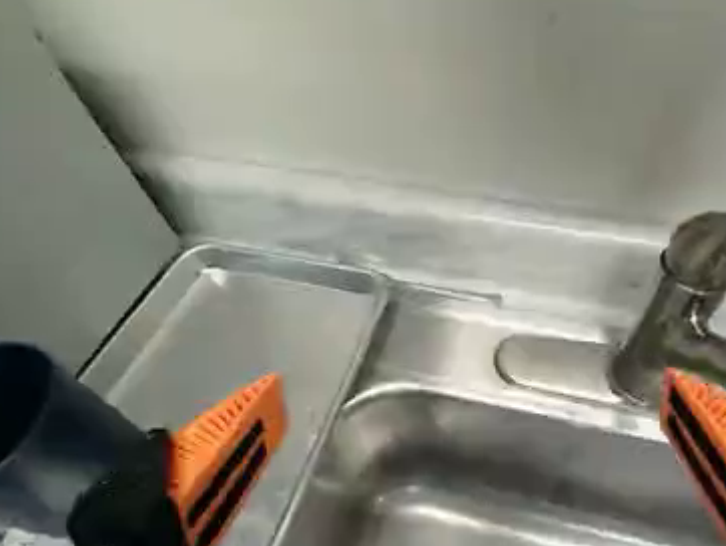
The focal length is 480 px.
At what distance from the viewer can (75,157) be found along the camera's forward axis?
439 mm

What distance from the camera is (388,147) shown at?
0.44 meters

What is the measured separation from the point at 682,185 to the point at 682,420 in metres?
0.28

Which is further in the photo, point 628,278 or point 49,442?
point 628,278

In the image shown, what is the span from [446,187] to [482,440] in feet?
0.82

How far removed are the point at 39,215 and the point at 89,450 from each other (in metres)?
0.20

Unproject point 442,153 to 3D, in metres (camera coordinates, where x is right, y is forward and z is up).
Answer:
(0.070, 0.419, 0.105)

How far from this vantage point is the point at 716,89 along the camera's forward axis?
0.28 meters

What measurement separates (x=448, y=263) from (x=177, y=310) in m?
0.28

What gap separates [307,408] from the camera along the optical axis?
0.44m

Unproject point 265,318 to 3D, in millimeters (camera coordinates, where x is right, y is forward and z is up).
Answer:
(-94, 517, -45)

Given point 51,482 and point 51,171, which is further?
point 51,171

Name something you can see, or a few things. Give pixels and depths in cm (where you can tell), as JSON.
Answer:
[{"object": "faucet", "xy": [702, 332]}, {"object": "dark blue cup", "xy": [11, 434]}, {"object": "shallow metal tray", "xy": [275, 312], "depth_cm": 51.9}]

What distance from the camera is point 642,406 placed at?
0.36m

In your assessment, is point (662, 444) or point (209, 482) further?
point (662, 444)

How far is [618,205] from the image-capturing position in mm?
384

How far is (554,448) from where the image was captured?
42.0 cm

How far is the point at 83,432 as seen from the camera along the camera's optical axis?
12.31 inches
